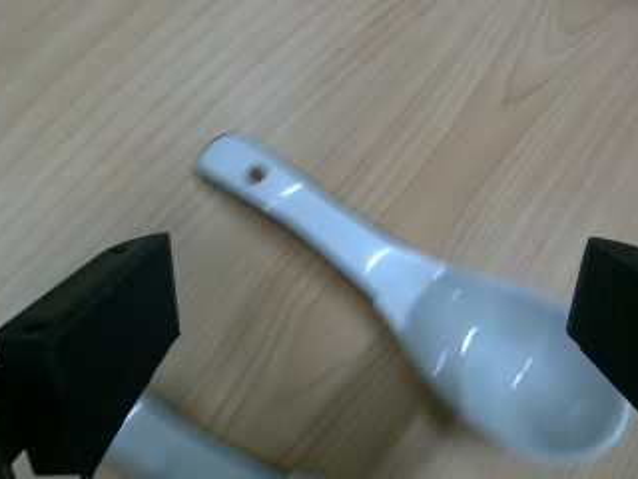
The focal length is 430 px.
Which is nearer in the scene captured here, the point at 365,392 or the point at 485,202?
the point at 365,392

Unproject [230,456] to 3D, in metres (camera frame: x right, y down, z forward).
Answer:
(-0.022, 0.054, 0.108)

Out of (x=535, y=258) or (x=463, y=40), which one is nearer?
(x=535, y=258)

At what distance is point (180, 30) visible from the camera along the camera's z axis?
14.9cm

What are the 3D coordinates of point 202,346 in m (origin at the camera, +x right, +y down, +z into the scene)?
(-0.032, 0.030, 0.121)

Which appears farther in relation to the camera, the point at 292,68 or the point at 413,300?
the point at 292,68

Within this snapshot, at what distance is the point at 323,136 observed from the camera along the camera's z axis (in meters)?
0.14

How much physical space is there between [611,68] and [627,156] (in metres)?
0.04

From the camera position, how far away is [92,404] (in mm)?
66

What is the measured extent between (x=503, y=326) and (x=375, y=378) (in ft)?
0.13

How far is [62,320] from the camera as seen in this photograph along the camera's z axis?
0.200 ft

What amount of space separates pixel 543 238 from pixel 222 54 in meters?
0.12

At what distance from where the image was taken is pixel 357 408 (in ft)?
0.40

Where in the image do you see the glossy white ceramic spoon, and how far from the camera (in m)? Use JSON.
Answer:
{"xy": [429, 308], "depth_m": 0.120}

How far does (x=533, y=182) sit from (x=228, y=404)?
0.12 meters

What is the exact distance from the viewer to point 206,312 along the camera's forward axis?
12.4 centimetres

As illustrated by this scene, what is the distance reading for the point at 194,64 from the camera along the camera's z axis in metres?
0.15

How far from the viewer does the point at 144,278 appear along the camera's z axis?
0.264ft
